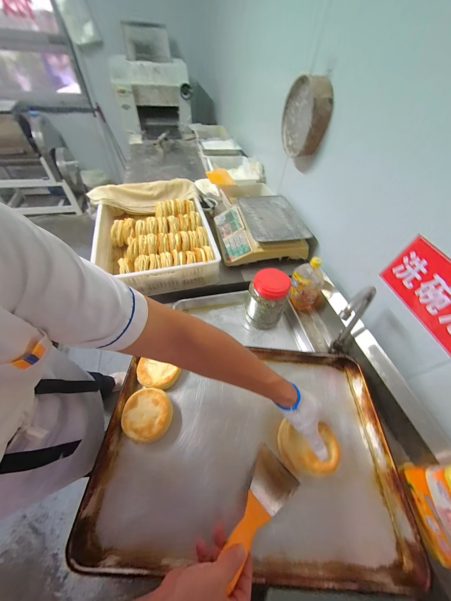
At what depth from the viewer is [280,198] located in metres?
1.01

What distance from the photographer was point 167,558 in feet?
1.16

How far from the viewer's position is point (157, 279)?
70.0cm

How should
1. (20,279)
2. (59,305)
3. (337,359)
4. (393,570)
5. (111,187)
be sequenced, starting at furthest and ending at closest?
(111,187), (337,359), (393,570), (59,305), (20,279)

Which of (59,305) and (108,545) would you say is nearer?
(59,305)

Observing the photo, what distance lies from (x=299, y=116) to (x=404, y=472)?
1.23 meters

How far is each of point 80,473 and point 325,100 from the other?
161.8 cm

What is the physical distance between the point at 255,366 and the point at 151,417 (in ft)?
0.97

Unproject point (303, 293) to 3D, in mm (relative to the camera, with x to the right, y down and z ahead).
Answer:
(273, -23, 719)

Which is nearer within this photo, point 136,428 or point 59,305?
point 59,305

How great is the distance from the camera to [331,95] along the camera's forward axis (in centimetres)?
76.0

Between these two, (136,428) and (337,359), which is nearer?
(136,428)

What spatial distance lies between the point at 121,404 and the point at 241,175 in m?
1.59

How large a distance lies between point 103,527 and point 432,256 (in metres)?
0.88

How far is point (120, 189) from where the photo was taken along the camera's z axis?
1.03m

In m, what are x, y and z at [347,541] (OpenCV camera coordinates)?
(0.231, 0.458, 0.392)

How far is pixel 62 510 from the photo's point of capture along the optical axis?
1.03 m

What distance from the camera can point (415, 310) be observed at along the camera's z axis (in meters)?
0.53

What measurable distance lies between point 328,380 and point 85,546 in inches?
24.05

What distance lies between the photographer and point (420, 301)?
51.0cm

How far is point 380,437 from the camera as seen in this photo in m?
0.46

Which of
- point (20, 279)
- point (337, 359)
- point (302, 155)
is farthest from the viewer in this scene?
point (302, 155)

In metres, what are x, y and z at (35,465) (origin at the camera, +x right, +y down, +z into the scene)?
(-0.380, 0.331, 0.414)
